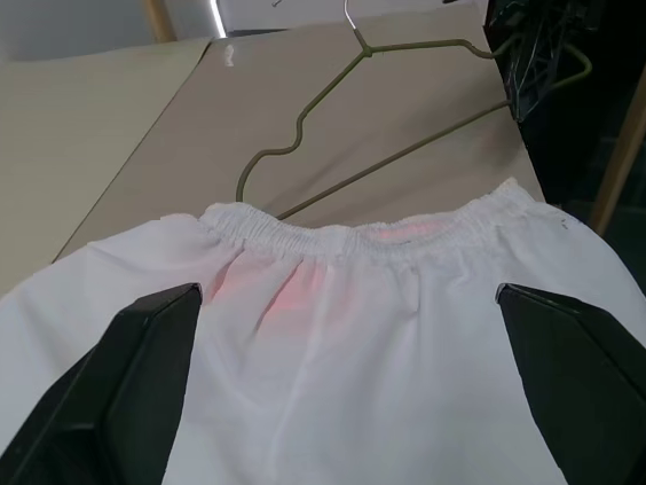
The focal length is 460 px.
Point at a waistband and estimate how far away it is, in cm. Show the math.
Location: (415, 235)
Opposite edges: (227, 238), (522, 213)
Span in the image = √((522 − 227)² + (238 − 213)²) = 296 px
Real span ≈ 19.3 cm
Depth = focal length × real span ÷ span in the image = 460 × 19.3 ÷ 296 = 30.0 cm
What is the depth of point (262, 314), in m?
0.271
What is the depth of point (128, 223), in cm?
38.7
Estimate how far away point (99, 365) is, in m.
0.069
